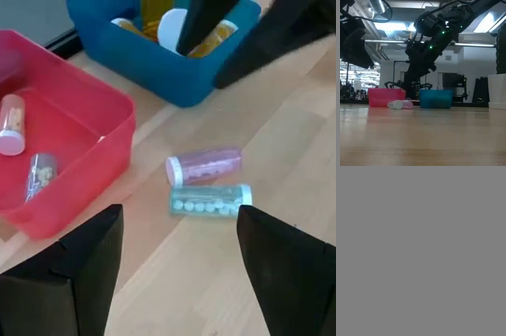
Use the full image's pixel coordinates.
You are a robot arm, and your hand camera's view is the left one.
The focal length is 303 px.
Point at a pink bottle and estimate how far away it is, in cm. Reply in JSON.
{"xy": [205, 166], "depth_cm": 25.7}
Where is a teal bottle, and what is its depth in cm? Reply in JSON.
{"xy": [210, 199], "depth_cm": 24.3}
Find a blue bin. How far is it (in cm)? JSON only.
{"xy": [173, 82], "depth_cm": 30.5}
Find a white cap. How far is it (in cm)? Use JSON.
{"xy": [9, 144], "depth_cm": 27.7}
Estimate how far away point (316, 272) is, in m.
0.063
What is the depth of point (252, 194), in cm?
26.5
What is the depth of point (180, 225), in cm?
24.9
